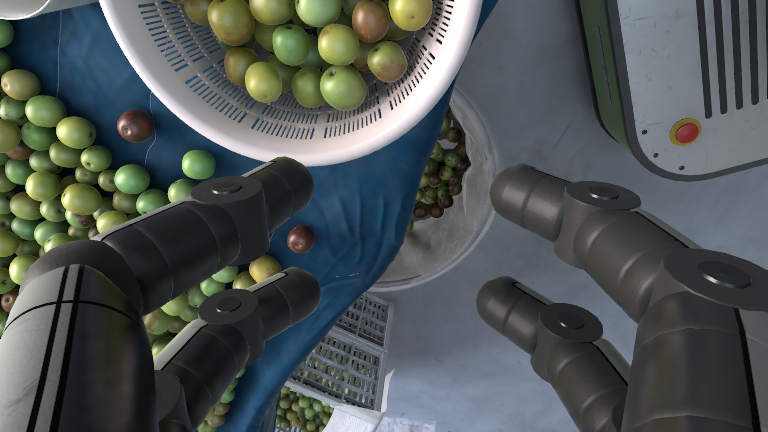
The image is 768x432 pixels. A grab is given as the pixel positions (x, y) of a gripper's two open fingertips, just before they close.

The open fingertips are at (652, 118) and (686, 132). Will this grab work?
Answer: No

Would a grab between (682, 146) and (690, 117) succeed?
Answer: Yes

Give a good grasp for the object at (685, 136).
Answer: [[671, 146], [699, 117]]

